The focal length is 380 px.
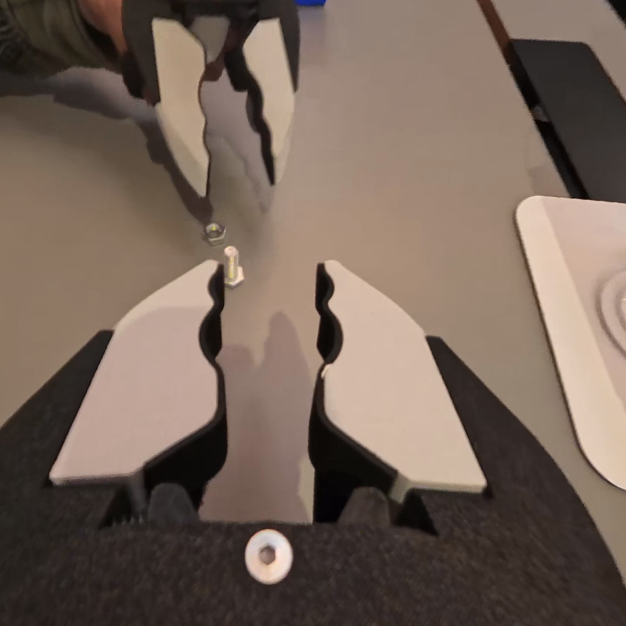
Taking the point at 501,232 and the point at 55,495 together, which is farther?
the point at 501,232

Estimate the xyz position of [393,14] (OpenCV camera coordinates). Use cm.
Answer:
(8.9, -34.3, 43.0)

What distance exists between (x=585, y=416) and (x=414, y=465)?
264mm

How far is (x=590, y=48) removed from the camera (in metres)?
0.458

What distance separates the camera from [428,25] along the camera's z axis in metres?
0.433

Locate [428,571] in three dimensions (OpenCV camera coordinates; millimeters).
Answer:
(14, 32, 52)

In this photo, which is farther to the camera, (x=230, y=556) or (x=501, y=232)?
(x=501, y=232)

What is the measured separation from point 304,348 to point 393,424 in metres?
0.188

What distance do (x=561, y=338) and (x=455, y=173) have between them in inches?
6.31

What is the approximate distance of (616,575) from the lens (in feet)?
0.193

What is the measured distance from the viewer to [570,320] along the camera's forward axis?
0.304m

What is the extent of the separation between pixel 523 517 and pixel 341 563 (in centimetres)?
3.1

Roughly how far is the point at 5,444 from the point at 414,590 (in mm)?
67

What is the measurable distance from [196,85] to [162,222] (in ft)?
0.360

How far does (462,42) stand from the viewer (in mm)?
428

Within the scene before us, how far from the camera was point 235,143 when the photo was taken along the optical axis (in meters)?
0.321

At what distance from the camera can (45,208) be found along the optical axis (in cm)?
26.5

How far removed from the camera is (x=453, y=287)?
302 mm

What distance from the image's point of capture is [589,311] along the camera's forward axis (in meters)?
0.310

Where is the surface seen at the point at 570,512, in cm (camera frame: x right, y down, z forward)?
(3.9, 3.0, 6.5)
